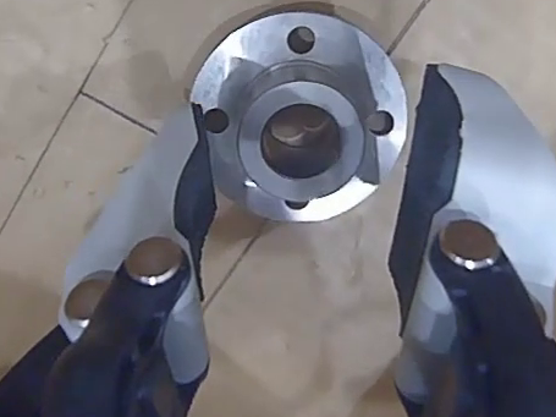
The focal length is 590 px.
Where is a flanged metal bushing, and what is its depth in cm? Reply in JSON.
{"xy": [298, 98], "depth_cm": 13.5}
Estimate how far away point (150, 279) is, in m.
0.085
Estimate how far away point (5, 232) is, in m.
0.156
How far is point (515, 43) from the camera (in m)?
0.153
